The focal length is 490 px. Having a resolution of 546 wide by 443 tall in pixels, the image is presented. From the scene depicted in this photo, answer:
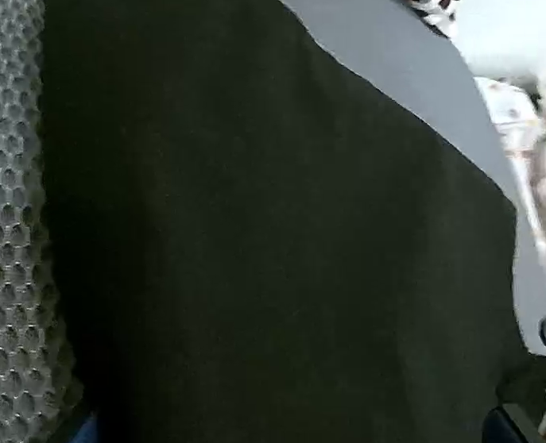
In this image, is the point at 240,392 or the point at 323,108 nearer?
the point at 240,392

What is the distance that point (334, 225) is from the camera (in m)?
0.158

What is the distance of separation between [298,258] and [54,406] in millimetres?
79

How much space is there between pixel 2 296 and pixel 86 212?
0.029m

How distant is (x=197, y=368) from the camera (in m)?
0.109

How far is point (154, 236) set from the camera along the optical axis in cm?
11.0

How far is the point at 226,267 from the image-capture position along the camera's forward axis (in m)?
0.121

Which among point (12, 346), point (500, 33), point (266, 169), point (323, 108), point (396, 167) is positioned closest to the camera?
point (12, 346)

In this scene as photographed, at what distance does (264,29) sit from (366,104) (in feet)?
0.184

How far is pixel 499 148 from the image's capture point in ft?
2.355

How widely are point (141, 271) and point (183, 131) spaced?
38mm

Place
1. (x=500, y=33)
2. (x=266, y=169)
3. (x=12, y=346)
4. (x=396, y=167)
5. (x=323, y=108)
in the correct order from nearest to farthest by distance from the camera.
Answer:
(x=12, y=346), (x=266, y=169), (x=323, y=108), (x=396, y=167), (x=500, y=33)

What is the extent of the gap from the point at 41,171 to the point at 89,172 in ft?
0.077

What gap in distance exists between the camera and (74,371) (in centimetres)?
11.2

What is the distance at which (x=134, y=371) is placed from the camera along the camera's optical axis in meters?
0.102

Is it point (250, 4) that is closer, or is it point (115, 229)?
point (115, 229)

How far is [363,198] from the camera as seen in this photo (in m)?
0.174

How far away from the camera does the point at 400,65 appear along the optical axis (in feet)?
1.460

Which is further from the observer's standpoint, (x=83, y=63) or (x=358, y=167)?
(x=358, y=167)

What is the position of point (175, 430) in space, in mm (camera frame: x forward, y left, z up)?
(101, 23, -47)

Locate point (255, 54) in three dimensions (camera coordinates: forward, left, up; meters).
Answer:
(0.151, 0.006, 0.054)

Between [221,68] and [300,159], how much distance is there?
0.038 meters

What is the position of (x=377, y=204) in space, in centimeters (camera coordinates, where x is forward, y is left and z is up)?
(18.0, -3.9, 0.7)
